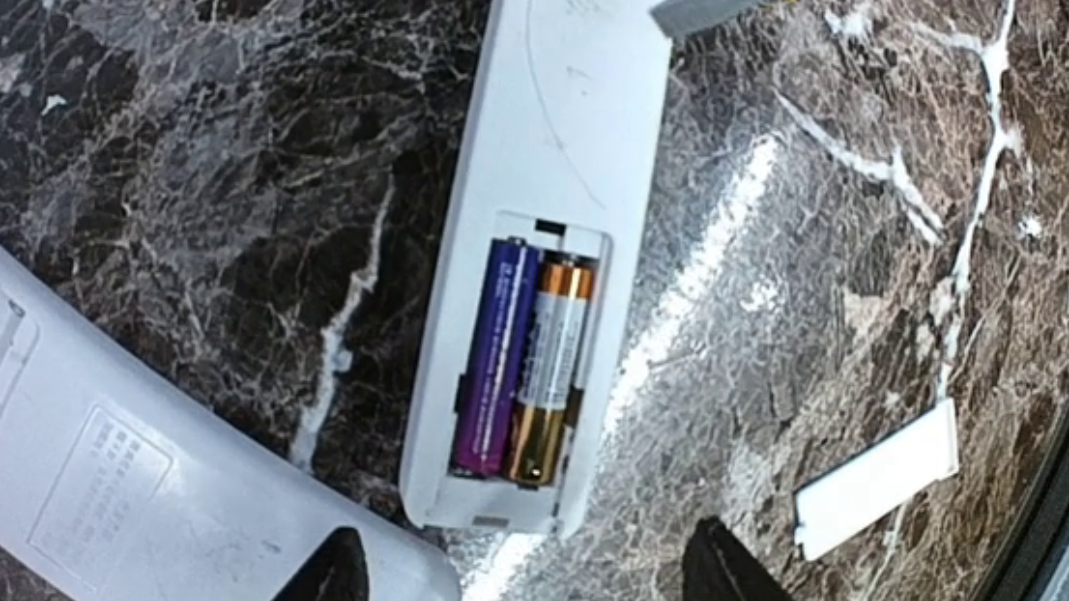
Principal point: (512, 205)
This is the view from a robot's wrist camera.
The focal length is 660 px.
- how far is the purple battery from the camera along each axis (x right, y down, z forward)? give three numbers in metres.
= [0.000, 0.014, 0.118]
